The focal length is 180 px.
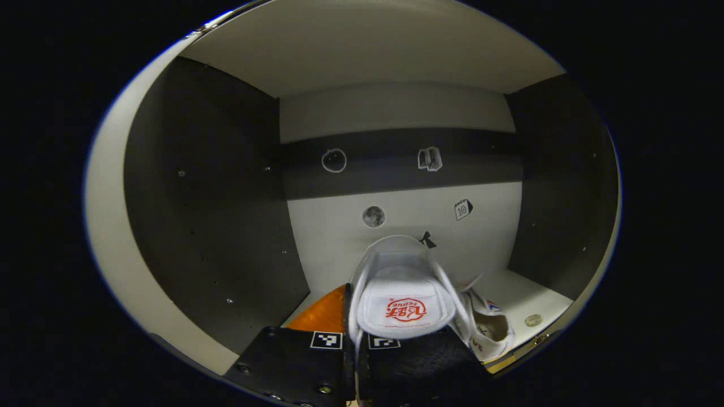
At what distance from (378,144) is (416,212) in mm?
113

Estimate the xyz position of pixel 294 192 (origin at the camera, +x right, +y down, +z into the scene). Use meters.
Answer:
(-0.094, -0.019, 0.244)

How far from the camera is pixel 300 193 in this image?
24.3cm

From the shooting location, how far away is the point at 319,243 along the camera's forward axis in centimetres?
26.1

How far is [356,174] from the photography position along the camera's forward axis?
229mm

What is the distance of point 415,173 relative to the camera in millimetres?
221

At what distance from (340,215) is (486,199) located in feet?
0.70

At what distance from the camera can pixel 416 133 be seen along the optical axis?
20.6 cm

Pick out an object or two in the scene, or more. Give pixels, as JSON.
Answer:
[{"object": "shoe cabinet", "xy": [215, 186]}, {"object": "shelf", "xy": [521, 294]}, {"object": "white shoe", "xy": [405, 283]}, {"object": "placed shoe", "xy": [489, 330]}]

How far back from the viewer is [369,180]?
22.9 cm

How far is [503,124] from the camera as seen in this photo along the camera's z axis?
7.17 inches

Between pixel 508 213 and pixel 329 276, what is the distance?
0.32m

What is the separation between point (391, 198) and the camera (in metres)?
0.23

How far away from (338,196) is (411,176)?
0.10 meters

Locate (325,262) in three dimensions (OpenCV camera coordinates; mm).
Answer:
(-57, 106, 270)
